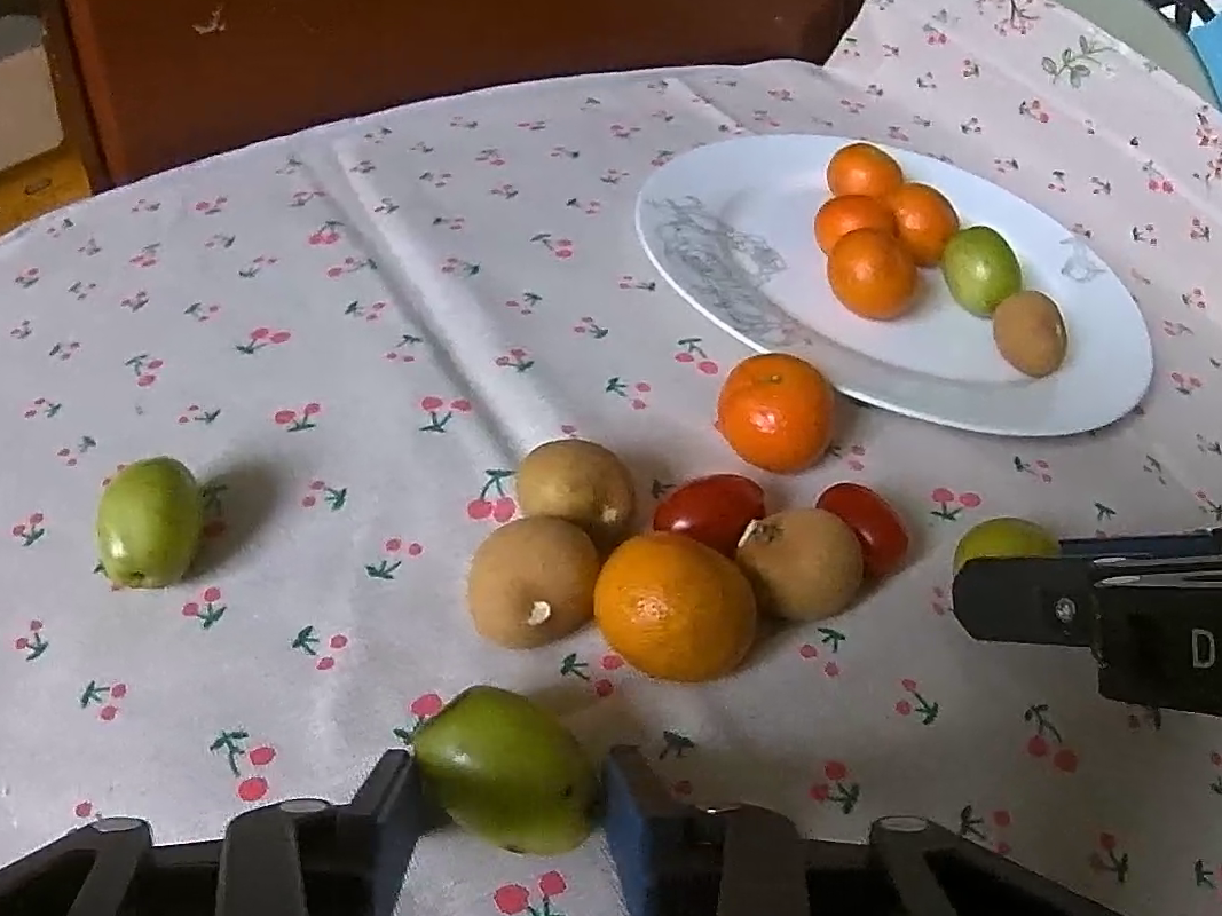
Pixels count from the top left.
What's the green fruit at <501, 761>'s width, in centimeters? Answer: 3.3cm
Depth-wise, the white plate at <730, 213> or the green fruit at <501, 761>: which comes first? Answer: The green fruit
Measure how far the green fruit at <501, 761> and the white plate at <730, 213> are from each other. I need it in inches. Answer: 9.8in
